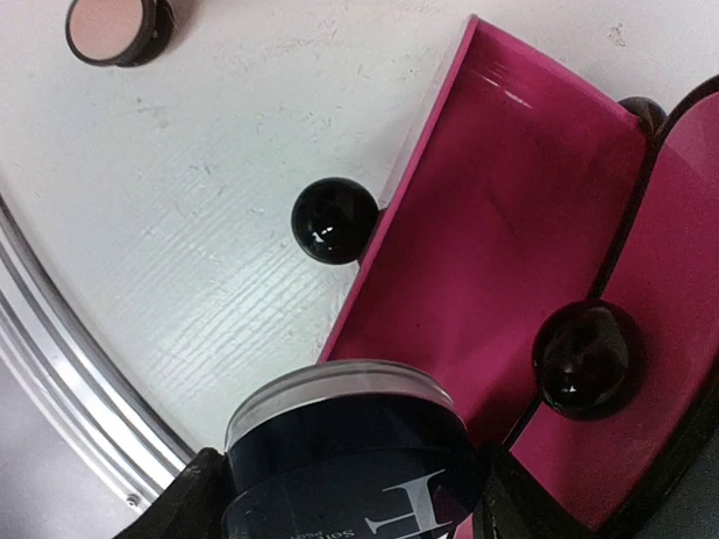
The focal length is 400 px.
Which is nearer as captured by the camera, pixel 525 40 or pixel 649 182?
pixel 649 182

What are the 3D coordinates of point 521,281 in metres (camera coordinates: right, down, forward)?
(0.068, 0.005, 0.159)

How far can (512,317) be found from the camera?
6.39 inches

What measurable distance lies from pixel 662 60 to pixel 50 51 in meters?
0.45

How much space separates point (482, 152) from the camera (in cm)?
15.1

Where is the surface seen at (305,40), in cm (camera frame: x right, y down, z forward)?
(-3.1, -13.6, 20.9)

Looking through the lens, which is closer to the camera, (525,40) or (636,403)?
(636,403)

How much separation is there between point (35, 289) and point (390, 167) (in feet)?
0.87

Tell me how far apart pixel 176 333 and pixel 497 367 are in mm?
197

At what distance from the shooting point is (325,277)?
237mm

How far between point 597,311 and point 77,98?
30.9 cm

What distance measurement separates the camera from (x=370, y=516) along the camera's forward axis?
75 millimetres

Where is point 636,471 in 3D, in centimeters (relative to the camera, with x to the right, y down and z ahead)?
(6.2, 4.5, 6.7)

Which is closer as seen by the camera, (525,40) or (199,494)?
(199,494)

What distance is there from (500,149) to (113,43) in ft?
0.66

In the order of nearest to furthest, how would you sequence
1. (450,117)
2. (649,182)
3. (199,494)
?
(199,494)
(649,182)
(450,117)

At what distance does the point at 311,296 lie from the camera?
0.784 feet

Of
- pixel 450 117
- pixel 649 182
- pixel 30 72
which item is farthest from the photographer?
pixel 30 72

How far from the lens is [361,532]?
0.253ft

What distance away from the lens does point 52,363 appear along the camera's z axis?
0.23 m

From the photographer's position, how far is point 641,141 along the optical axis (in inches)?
4.61

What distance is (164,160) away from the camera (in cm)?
22.1

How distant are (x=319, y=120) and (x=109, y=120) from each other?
141 millimetres
